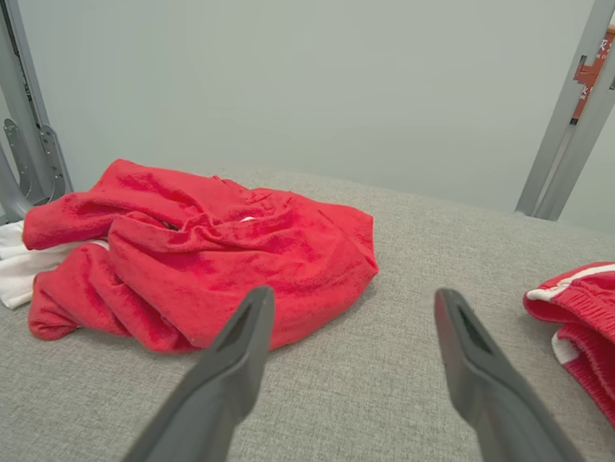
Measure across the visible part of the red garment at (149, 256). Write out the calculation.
Real size ~ 21.1 cm
Opposite edges: (24, 243), (371, 279)
Size in pixels = sqrt((371 - 24)**2 + (279 - 243)**2) = 349 px
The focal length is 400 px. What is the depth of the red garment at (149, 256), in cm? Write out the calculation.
Distance from the camera = focal length * real size / size in pixels = 400 * 21.1 / 349 = 24.2 cm
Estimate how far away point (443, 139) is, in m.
0.69
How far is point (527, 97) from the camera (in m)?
0.62
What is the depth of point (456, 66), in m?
0.62
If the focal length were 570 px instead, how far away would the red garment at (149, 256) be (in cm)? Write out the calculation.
Distance from the camera = focal length * real size / size in pixels = 570 * 21.1 / 349 = 34.5 cm
